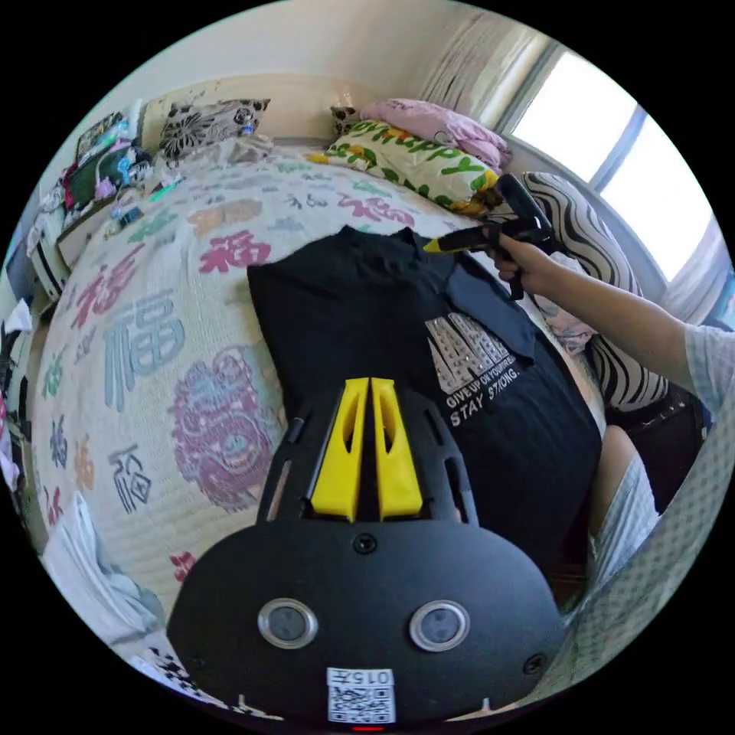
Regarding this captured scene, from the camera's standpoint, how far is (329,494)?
0.063 meters

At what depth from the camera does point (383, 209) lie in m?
0.508

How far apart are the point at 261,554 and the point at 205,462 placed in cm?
18.7

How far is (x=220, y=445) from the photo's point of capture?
176 mm

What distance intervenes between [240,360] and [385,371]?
17.2 cm

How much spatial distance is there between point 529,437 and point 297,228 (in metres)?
0.568

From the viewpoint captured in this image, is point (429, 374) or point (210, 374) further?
point (429, 374)

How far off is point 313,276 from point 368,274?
90mm

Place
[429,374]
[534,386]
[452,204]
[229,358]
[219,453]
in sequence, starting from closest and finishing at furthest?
[219,453]
[229,358]
[429,374]
[534,386]
[452,204]

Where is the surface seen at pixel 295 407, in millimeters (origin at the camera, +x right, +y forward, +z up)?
(-78, 210, -34)

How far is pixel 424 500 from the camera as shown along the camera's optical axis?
0.062 meters

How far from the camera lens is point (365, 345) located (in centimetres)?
26.9

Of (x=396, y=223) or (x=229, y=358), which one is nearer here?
(x=229, y=358)

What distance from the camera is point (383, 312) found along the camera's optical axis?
30.2 cm

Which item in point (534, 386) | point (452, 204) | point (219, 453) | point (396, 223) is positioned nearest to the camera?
point (219, 453)

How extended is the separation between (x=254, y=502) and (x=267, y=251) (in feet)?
1.220

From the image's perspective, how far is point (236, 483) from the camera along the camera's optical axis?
0.166m

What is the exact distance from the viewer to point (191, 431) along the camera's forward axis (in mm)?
171

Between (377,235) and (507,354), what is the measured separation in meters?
0.347

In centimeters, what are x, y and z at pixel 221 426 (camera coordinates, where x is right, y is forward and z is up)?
(-15.3, 18.4, -5.3)

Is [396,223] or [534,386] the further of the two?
[396,223]

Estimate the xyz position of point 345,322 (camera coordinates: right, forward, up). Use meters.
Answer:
(-0.034, 0.276, 0.067)

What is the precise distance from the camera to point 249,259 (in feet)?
0.961
